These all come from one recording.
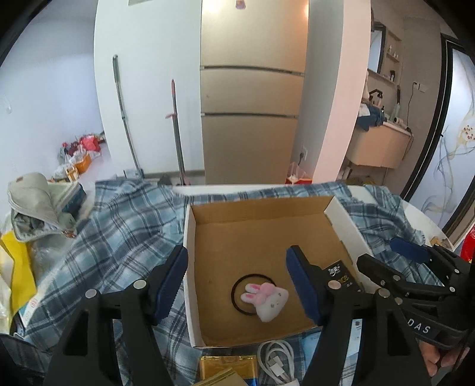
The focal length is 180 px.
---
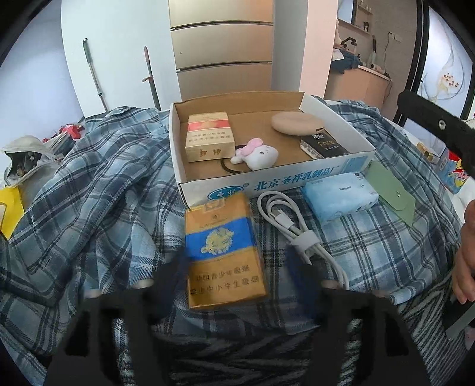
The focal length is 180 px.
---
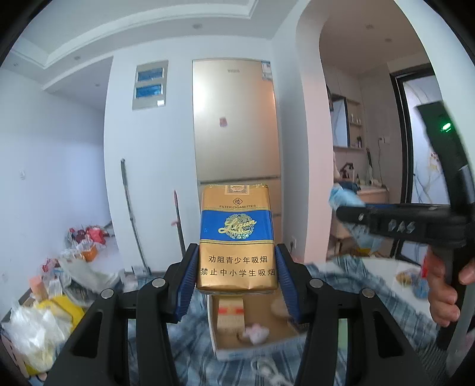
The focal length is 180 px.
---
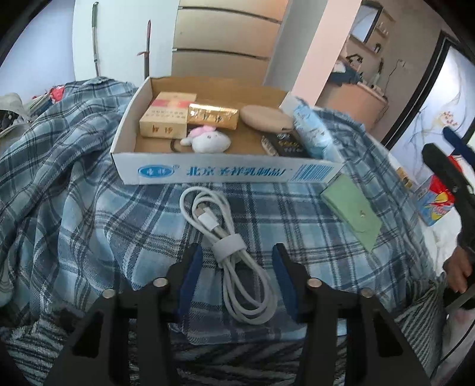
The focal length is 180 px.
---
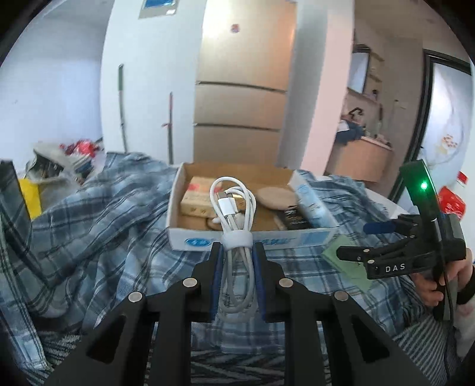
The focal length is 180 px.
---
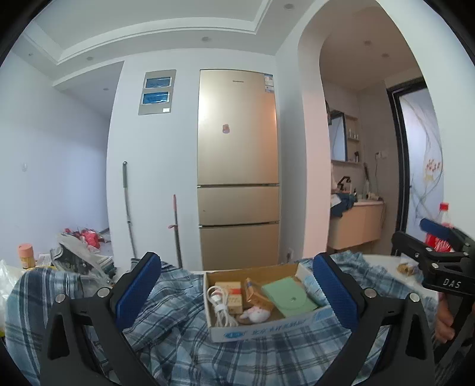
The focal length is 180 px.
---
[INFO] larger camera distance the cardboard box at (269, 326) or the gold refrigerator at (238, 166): the gold refrigerator
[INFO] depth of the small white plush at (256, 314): 264 millimeters
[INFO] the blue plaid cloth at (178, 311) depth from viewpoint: 271 millimeters
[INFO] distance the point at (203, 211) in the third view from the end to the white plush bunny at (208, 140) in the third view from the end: 71 millimeters
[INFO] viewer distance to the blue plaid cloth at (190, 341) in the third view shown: 263 millimeters
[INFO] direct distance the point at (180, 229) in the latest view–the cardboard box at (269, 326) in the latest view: 1465 millimeters
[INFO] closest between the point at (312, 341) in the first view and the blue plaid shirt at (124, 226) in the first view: the point at (312, 341) in the first view
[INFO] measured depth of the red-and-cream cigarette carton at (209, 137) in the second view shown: 201 millimeters
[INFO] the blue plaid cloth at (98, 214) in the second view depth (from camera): 138 millimeters
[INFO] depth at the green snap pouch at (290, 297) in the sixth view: 291 millimeters
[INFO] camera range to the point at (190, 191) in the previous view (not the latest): 290 millimeters
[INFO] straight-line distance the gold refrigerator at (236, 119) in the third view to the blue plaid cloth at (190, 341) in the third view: 1077 millimeters
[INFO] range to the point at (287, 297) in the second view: 117 millimeters
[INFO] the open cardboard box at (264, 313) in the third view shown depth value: 357 millimeters
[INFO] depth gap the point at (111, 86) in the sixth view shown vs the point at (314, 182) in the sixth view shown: 449 millimeters
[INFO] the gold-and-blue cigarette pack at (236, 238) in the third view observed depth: 118 millimeters
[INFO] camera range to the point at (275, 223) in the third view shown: 1187 millimeters
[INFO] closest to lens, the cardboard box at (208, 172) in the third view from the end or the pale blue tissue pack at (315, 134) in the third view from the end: the cardboard box
